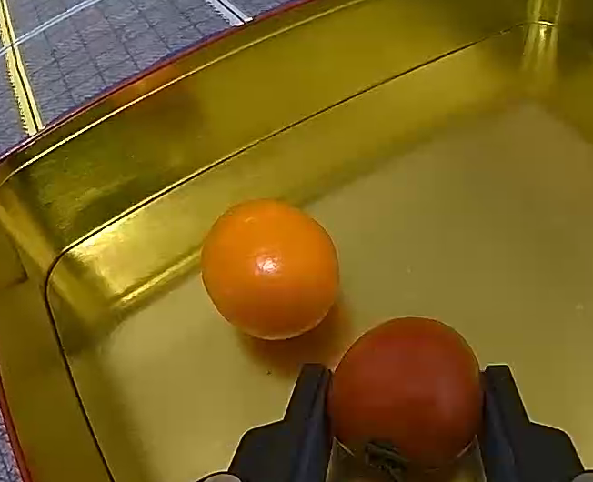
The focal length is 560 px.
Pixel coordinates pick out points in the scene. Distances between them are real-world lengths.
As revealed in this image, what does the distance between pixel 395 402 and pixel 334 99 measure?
13.2cm

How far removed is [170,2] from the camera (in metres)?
0.28

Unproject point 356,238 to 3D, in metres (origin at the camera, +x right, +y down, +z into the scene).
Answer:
(0.018, -0.001, 0.172)

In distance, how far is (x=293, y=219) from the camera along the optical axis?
0.14 meters

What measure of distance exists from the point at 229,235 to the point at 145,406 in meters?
0.06

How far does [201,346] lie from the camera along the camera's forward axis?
16.0cm

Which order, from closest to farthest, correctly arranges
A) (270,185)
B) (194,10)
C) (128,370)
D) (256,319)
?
(256,319), (128,370), (270,185), (194,10)

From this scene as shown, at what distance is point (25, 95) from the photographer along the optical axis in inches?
9.94

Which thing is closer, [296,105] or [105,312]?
[105,312]

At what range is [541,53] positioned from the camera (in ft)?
0.68

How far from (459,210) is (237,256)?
7.6cm

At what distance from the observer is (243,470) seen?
0.280 ft

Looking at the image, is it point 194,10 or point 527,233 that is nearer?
point 527,233

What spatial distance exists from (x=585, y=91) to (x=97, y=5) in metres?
0.26

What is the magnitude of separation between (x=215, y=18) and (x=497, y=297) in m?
0.19

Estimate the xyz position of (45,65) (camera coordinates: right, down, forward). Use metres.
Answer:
(-0.136, -0.090, 0.265)

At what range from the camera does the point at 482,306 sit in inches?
5.97

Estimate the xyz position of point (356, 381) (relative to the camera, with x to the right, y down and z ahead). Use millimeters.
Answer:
(11, 26, 102)

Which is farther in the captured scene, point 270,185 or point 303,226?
point 270,185

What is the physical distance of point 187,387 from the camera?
153mm

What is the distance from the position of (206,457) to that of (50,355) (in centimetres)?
5.5

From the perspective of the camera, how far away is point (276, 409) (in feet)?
0.47

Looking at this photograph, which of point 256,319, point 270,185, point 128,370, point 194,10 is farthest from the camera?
point 194,10
